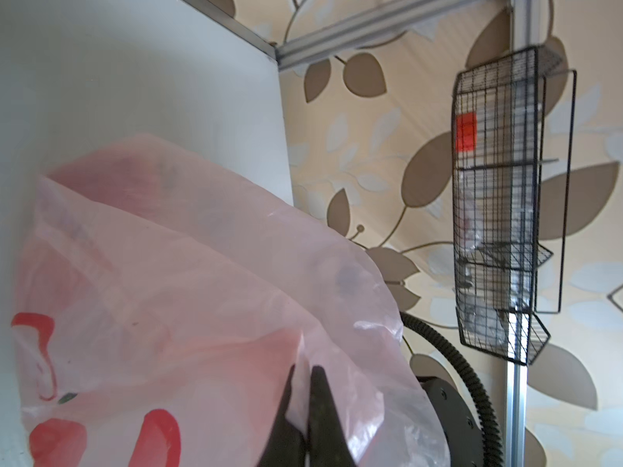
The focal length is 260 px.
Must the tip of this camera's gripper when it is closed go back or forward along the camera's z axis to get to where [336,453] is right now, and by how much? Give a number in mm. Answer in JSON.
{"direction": "back", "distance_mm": 35}

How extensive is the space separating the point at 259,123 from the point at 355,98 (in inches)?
8.30

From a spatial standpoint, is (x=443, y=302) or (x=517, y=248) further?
(x=443, y=302)

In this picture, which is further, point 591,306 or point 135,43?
point 591,306

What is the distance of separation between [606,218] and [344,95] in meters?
0.481

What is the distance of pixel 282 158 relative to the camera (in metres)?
0.528

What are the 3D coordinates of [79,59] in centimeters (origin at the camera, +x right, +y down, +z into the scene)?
(-20.4, -14.3, 22.6)

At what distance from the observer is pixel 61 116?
0.705 feet

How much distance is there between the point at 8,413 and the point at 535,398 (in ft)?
2.428

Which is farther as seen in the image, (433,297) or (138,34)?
(433,297)

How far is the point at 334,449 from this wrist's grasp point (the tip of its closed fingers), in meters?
0.036

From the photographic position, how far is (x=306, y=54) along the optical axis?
52.7 centimetres

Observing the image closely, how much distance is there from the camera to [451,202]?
0.496 meters

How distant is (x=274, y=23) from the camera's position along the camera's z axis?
455mm

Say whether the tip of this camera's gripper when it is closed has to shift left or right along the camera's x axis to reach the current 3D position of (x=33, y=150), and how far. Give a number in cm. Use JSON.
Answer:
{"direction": "left", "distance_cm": 21.4}

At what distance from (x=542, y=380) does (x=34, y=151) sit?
2.549 ft

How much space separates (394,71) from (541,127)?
0.256m

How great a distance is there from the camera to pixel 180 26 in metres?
0.321

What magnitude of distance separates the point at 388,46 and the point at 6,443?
666 mm

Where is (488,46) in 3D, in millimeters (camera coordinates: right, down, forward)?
(288, -286, 425)

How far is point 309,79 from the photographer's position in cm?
56.3

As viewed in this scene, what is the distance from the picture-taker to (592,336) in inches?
17.53

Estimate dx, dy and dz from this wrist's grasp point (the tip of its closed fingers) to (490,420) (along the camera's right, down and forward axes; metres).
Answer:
(0.123, 0.068, 0.083)

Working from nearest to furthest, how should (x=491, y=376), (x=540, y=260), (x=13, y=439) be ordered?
(x=13, y=439) → (x=540, y=260) → (x=491, y=376)

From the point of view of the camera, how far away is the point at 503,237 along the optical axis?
441 mm

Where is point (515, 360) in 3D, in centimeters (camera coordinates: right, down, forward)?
(26.7, 15.5, 34.3)

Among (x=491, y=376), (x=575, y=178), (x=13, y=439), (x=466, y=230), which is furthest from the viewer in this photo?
(x=491, y=376)
